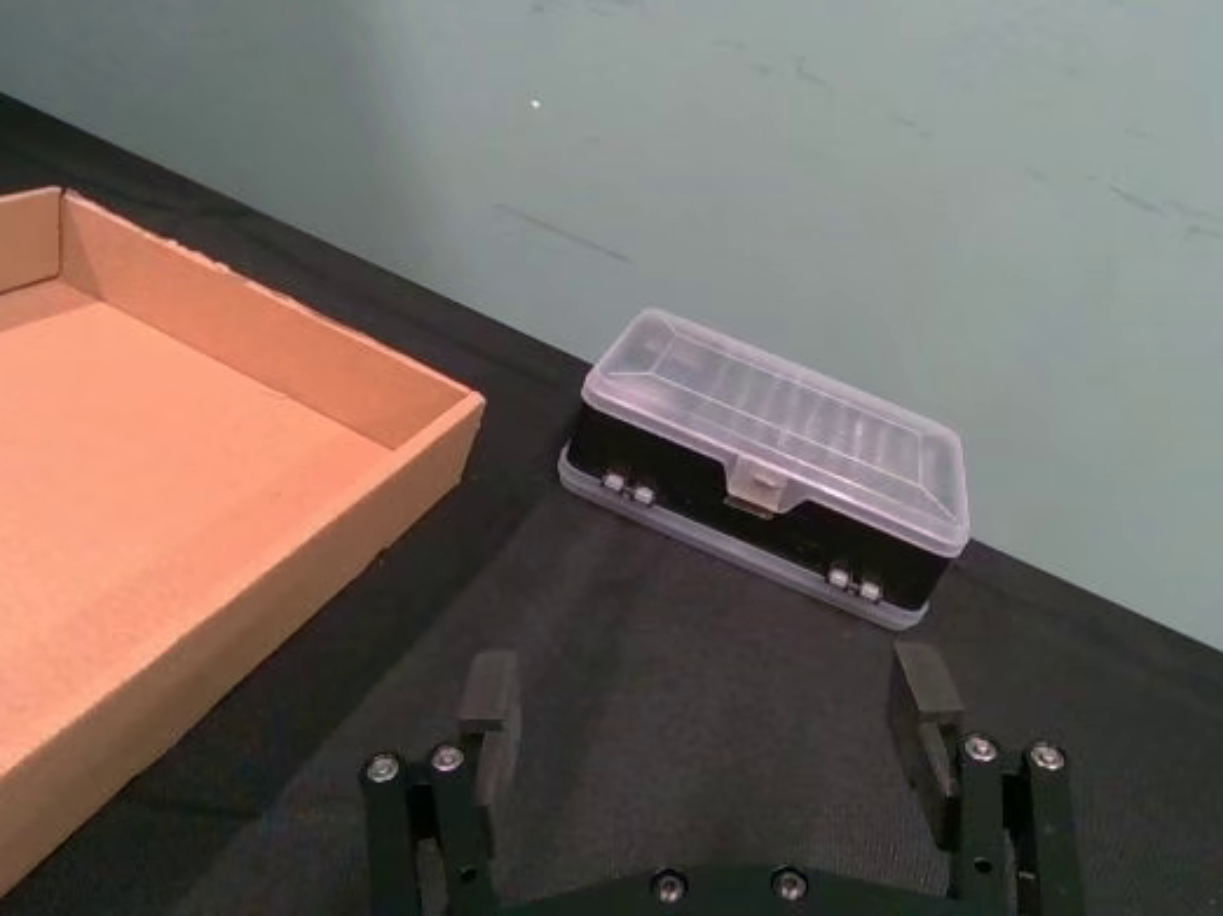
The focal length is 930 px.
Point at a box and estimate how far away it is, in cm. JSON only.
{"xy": [760, 460], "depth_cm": 35.9}
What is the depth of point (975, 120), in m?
0.619
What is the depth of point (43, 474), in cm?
29.1
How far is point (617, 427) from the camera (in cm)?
36.0
